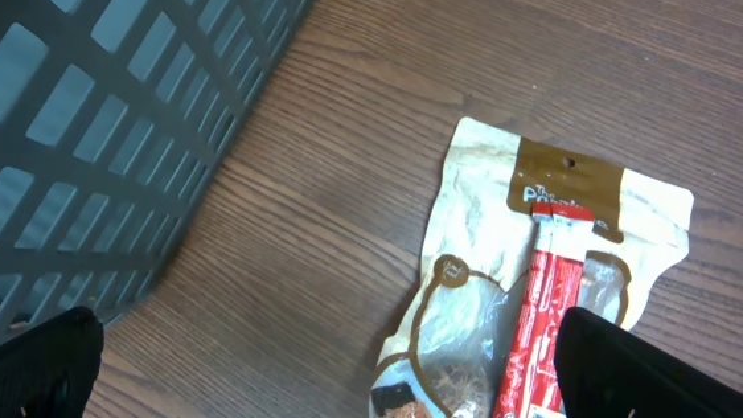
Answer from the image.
Direction to move the gripper sideways, away from the snack bag seen at (509, 172): left.
the on-screen vertical direction for getting the red stick packet seen at (529, 393) to the snack bag seen at (509, 172) is up
